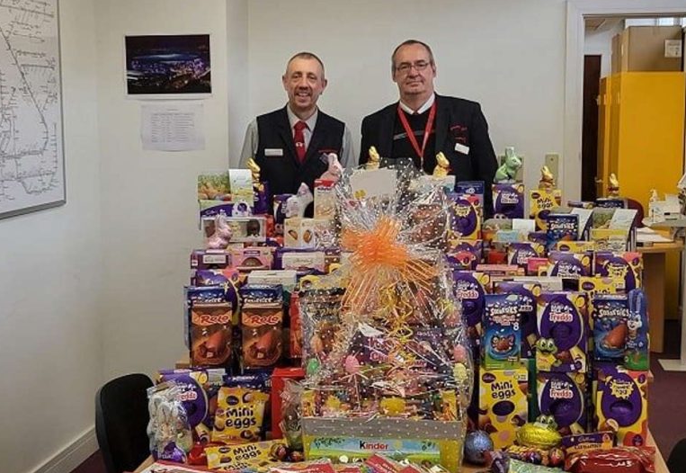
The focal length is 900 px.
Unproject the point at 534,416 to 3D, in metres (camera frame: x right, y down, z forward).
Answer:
(0.47, 0.44, 2.18)

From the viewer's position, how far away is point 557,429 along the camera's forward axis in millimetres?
2153

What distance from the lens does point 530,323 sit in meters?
2.21

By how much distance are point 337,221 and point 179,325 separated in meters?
2.30

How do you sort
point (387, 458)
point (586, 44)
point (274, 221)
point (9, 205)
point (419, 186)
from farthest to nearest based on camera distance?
point (586, 44), point (9, 205), point (274, 221), point (419, 186), point (387, 458)

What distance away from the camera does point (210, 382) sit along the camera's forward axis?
2278 millimetres

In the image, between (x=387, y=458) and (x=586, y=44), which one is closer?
(x=387, y=458)

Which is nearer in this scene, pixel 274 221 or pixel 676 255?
pixel 274 221

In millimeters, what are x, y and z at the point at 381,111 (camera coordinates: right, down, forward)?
(192, -622, 4448)

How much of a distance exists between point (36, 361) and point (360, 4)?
94.5 inches

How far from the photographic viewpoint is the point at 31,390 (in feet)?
13.1

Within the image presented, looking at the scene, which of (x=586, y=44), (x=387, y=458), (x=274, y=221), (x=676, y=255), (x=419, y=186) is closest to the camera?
(x=387, y=458)

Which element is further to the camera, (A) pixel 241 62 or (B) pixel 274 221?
(A) pixel 241 62

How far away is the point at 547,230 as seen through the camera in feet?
8.84

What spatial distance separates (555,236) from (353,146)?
2245 mm

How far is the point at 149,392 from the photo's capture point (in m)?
2.23

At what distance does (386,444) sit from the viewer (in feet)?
6.63

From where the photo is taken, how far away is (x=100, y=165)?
465cm

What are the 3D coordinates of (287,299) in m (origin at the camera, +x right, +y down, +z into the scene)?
(-0.15, 0.17, 2.41)

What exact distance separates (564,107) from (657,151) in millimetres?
2703

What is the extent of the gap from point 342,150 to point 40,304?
156 cm

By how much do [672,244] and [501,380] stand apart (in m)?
4.21

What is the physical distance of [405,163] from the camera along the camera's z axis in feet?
8.94
